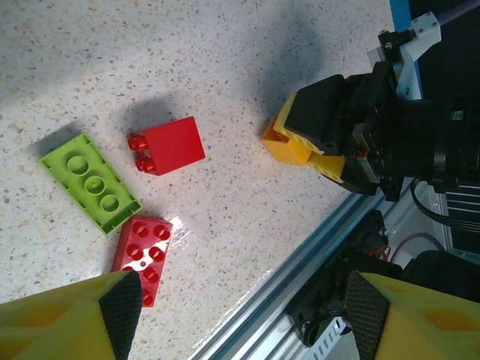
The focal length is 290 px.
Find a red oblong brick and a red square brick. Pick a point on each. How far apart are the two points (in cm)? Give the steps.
Red oblong brick: at (143, 251), depth ~ 20.4 cm
Red square brick: at (169, 145), depth ~ 19.8 cm
Difference across the image ~ 7.7 cm
Depth difference = 20.4 - 19.8 = 0.6 cm
Distance = sqrt(difference across the image**2 + depth difference**2) = sqrt(7.7**2 + 0.6**2) = 7.7 cm
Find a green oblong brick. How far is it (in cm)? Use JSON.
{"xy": [91, 182], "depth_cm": 19.2}
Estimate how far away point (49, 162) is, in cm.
17.8
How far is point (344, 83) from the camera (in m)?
0.22
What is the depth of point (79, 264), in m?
0.20
